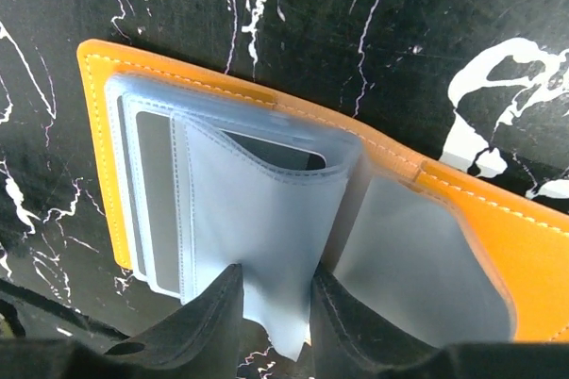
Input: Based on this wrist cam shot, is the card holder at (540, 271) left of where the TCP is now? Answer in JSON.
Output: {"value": false}
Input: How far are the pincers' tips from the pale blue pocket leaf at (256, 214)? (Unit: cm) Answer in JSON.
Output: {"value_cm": 3.8}
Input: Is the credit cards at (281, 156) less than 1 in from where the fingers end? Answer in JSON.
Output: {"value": false}
